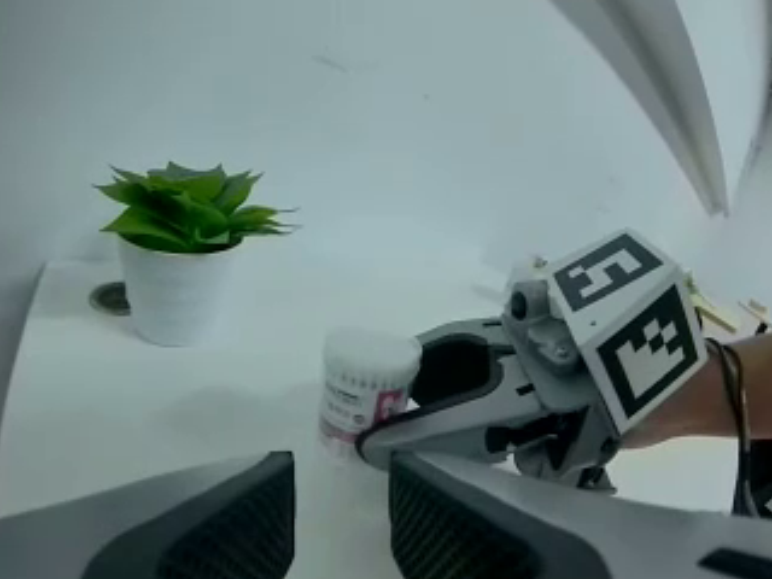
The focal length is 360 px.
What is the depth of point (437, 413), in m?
0.180
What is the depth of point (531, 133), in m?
0.694
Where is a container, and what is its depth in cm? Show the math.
Pixel: (370, 379)
Endpoints: (323, 391), (405, 396)
Span in the image = sqrt((405 - 323)^2 + (396 - 391)^2) = 82 px
True span: about 4.4 cm
Depth = focal length * true span / span in the image = 360 * 4.4 / 82 = 19.3 cm
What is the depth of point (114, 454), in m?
0.199
